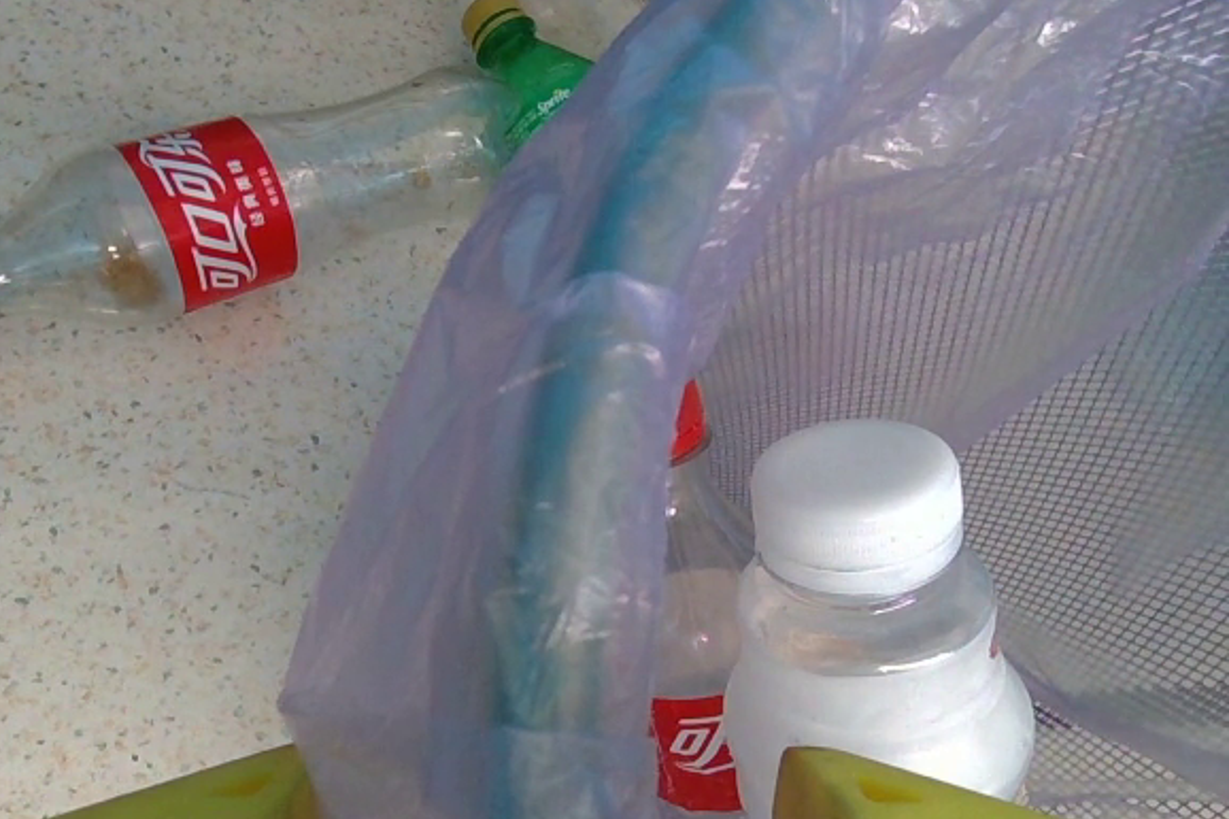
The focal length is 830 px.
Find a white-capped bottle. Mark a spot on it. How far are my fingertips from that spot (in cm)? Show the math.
Where the fingertips would meet: at (559, 790), depth ≈ 9.3 cm
White-capped bottle: at (857, 615), depth ≈ 16.5 cm
Ahead = object depth − fingertip depth = 16.5 − 9.3 = 7.2 cm
Right of the fingertips ≈ 6.1 cm
Down from the fingertips ≈ -0.8 cm
Straight-line distance = √(ahead² + right² + down²) = √(7.2² + 6.1² + (-0.8)²) = 9.5 cm
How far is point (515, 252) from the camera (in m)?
0.077
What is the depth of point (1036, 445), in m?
0.240
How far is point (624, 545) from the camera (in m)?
0.064
